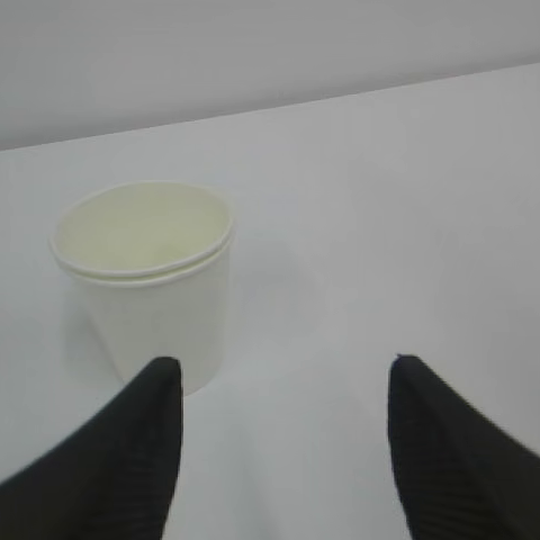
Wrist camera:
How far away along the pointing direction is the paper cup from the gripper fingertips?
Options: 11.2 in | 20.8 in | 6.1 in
6.1 in
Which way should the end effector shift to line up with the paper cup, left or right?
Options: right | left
left
